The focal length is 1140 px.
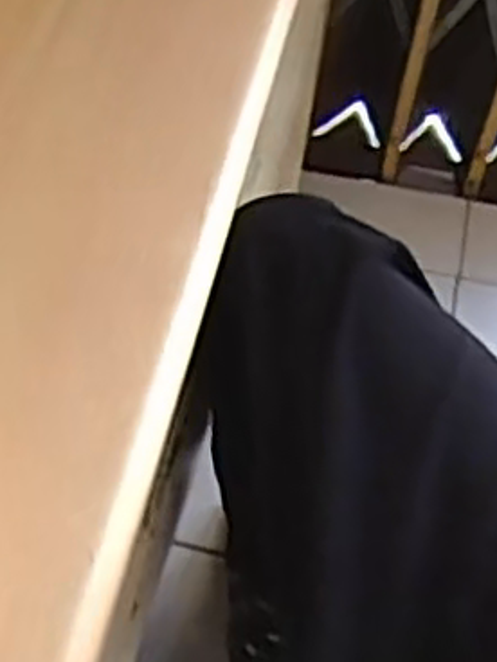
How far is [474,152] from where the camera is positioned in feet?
4.566

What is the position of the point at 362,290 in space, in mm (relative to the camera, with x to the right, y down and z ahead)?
(68, -25, 683)

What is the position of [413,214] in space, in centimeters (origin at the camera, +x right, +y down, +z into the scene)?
(20.3, -14.4, 141.0)

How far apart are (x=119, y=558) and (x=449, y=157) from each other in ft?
3.980

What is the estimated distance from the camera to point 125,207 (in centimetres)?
43.0

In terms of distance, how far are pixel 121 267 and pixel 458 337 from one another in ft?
1.035

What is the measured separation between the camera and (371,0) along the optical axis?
1259mm

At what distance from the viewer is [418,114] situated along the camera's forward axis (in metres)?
1.424

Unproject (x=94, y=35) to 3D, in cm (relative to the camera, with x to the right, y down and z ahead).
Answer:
(-6.6, -12.8, 48.3)

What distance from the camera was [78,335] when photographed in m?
0.393

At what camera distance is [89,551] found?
1.136 feet

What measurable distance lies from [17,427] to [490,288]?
105.4cm

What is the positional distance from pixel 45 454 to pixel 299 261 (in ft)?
1.112

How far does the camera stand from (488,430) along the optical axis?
61.6 centimetres

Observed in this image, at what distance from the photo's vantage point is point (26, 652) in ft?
1.056

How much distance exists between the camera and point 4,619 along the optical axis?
1.071ft
